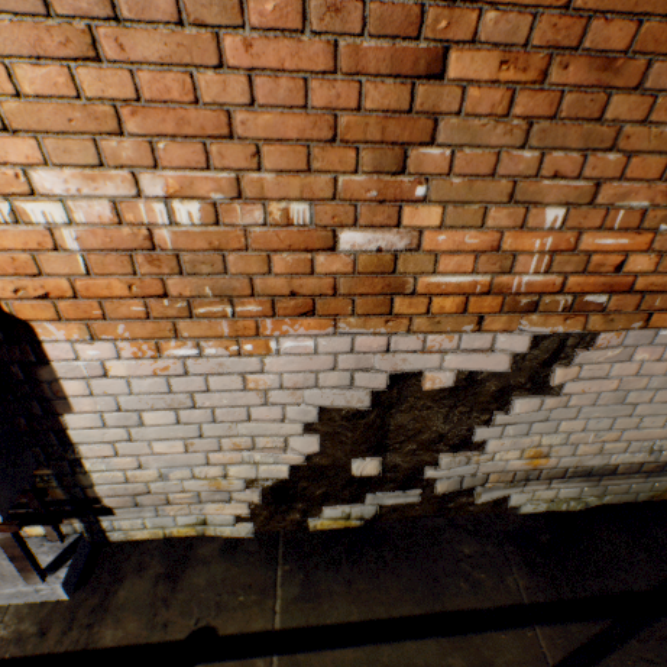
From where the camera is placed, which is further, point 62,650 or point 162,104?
point 62,650

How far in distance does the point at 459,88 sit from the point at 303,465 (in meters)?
1.76

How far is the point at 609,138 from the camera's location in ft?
4.98

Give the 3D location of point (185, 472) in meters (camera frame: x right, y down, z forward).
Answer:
(-0.72, 0.70, 2.33)

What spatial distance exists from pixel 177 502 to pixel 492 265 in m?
1.95

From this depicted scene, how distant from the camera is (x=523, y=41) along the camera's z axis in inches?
52.5

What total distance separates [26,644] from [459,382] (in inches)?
90.2

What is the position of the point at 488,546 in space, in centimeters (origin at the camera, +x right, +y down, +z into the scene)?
(88, 121, 245)

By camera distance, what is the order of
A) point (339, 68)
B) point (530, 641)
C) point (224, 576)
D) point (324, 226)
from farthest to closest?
point (224, 576) > point (530, 641) > point (324, 226) > point (339, 68)

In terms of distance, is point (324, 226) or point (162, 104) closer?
point (162, 104)

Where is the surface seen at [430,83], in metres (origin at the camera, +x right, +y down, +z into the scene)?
(0.29, -0.73, 1.40)

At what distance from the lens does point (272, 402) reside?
6.96 ft

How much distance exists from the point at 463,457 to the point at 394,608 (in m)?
0.82

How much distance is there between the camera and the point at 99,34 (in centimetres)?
133

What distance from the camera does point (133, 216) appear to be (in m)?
1.64

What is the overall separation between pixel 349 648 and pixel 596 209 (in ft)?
7.06

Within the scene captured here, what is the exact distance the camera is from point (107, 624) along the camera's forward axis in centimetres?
219

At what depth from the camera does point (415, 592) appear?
7.36 feet

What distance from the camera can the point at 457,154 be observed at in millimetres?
1540

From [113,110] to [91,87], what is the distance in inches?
2.7

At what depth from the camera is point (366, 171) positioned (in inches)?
61.8

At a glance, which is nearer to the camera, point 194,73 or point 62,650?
point 194,73

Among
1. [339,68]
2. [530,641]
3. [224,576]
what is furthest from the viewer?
[224,576]
